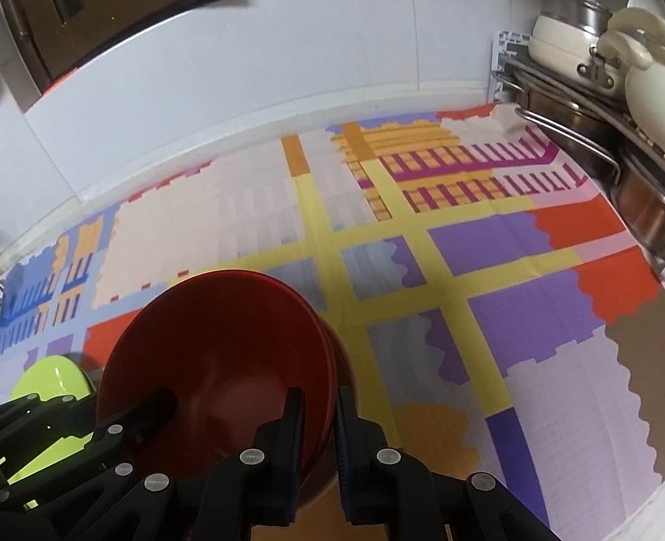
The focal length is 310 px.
How much distance separates the camera from the point at column 503, row 192? No need to be exact. Answer: 32 centimetres
How far back from the lens is the point at column 75, row 422? No need to be exact. Answer: 10 centimetres
Where along the depth axis is the point at column 167, row 371, counting from the camera? No need to be exact. Answer: 15 centimetres
Quick one: depth of the point at column 352, row 213? No need to be exact. Answer: 32 centimetres
what depth is the point at column 283, row 310 at
No need to be exact. Answer: 14 centimetres
What distance separates the point at column 515, row 147 from the camera? No need to be exact. Answer: 39 centimetres
Calculate the distance from the point at column 503, row 192 to the point at column 75, row 422. No need to be exact. Answer: 43 centimetres
